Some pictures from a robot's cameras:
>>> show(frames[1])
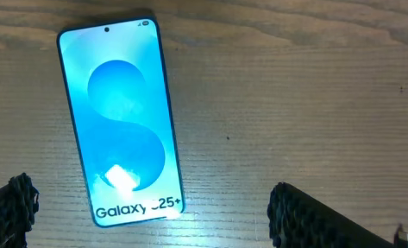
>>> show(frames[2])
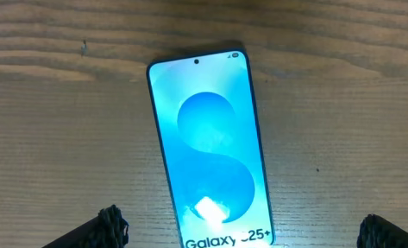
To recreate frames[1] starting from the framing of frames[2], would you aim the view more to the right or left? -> right
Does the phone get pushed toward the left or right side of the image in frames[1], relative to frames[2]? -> left
